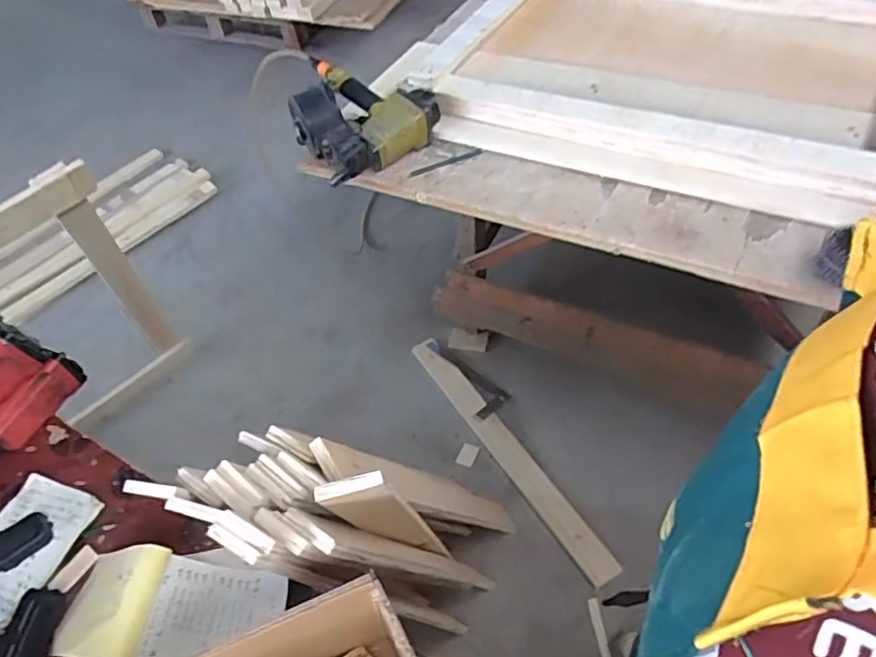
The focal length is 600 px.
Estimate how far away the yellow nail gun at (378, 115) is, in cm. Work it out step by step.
Endpoints: (288, 99), (430, 142)
Real span ≈ 31.2 cm
Span in pixels = √((430 − 288)² + (142 − 99)²) = 148 px
Distance from the camera = focal length × real span / span in pixels = 600 × 31.2 / 148 = 126.5 cm
